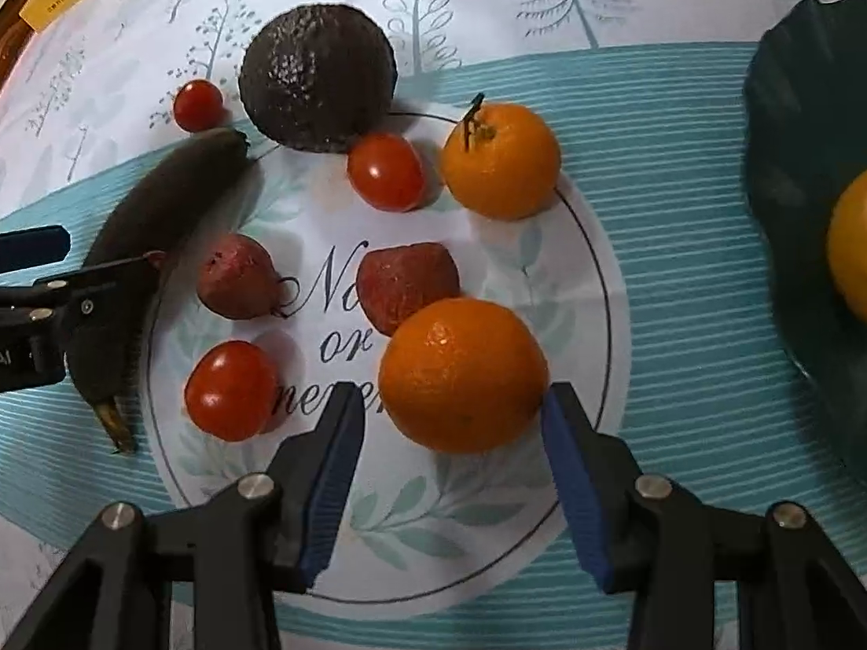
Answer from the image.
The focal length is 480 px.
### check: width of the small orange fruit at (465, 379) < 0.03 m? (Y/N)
N.

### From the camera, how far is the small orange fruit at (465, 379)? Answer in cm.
11.4 cm.

